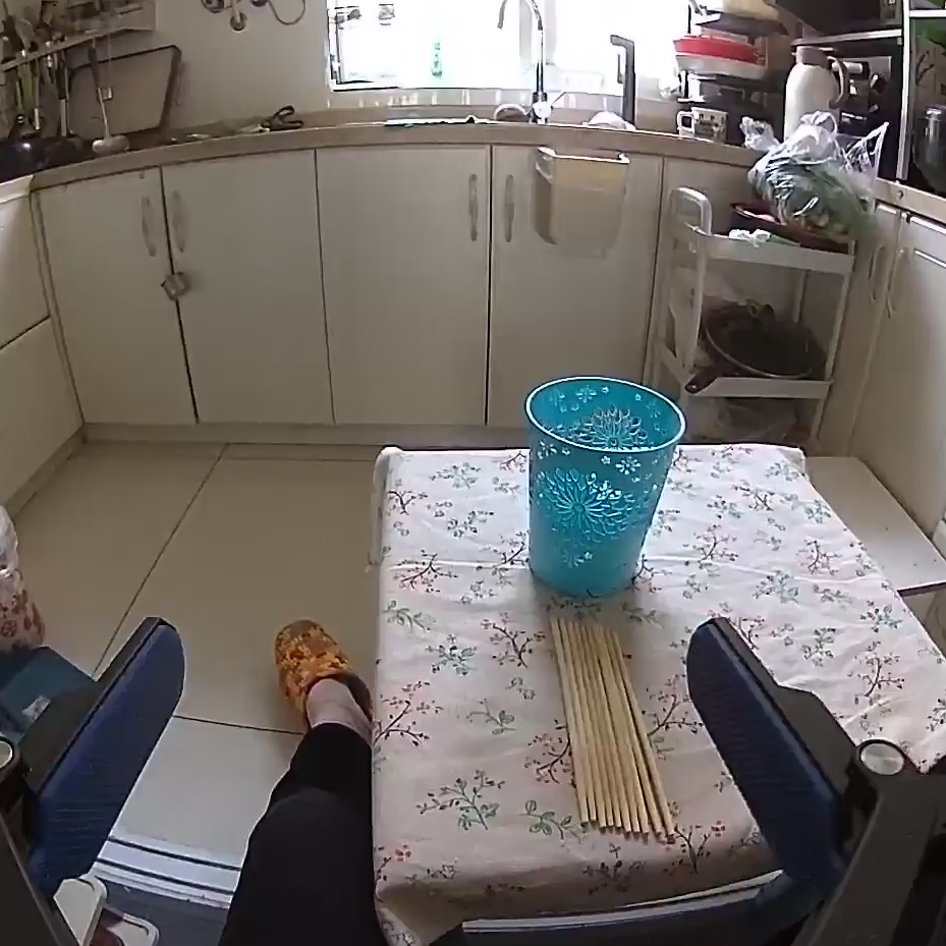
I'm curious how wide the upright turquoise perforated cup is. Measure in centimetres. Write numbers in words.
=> eleven centimetres
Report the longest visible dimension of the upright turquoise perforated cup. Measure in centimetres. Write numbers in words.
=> twenty centimetres
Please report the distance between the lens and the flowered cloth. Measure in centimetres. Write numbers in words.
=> fifty-seven centimetres
